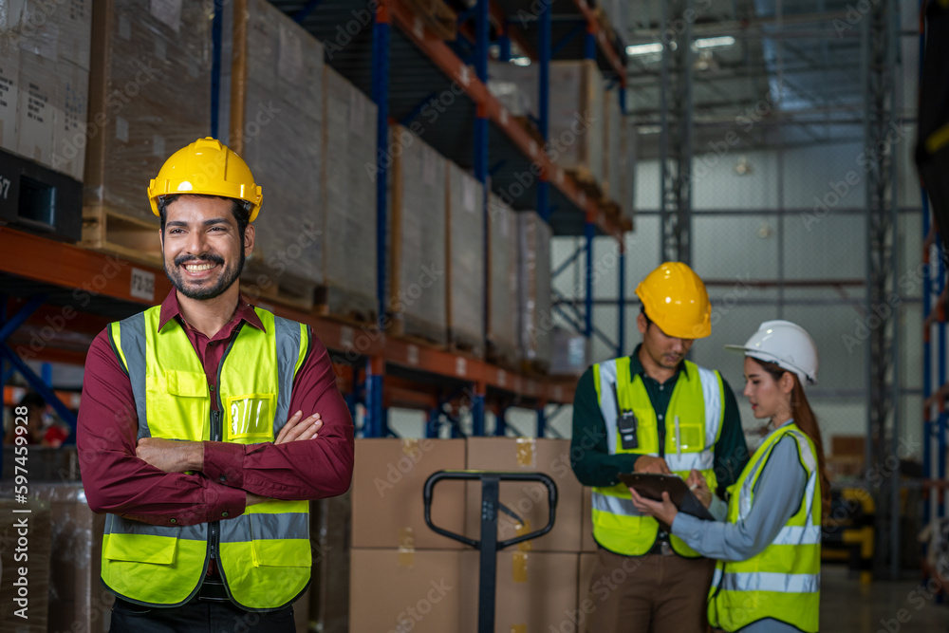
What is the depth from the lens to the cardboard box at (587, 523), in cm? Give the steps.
Opposite edges: (590, 487), (588, 552)
Actual size parallel to the image plane ≈ 27.6 cm
Apparent size = √((590 − 588)² + (552 − 487)²) = 65 px
Focal length ≈ 1000 px
Depth = focal length × actual size / apparent size = 1000 × 27.6 / 65 = 424.6 cm
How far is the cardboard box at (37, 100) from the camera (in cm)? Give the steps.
Opposite edges: (39, 54), (36, 161)
Actual size parallel to the image plane ≈ 32.4 cm
Apparent size = √((39 − 36)² + (161 − 54)²) = 107 px
Depth = focal length × actual size / apparent size = 1000 × 32.4 / 107 = 302.8 cm
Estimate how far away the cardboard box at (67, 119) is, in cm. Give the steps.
Opposite edges: (73, 64), (67, 174)
Actual size parallel to the image plane ≈ 35.4 cm
Apparent size = √((73 − 67)² + (174 − 64)²) = 110 px
Depth = focal length × actual size / apparent size = 1000 × 35.4 / 110 = 321.8 cm
